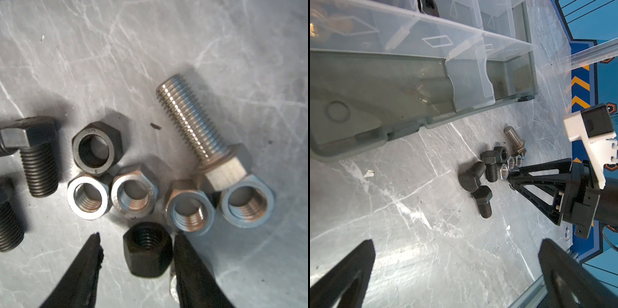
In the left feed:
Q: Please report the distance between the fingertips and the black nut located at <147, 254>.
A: around 0.009 m
